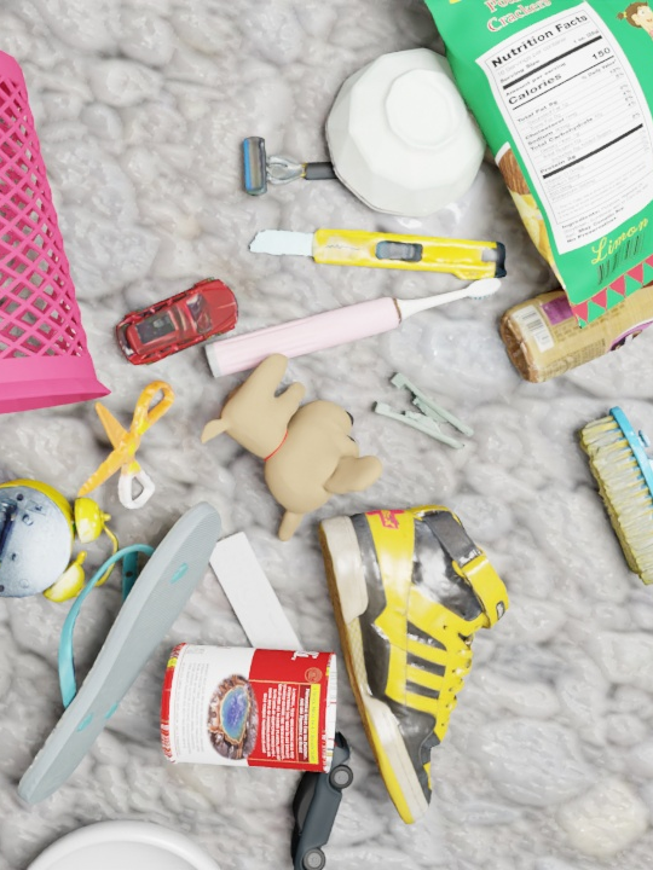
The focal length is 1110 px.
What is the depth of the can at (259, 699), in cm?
81.1
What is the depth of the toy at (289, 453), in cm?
79.5
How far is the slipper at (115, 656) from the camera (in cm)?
81.7
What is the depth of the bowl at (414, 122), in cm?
76.9
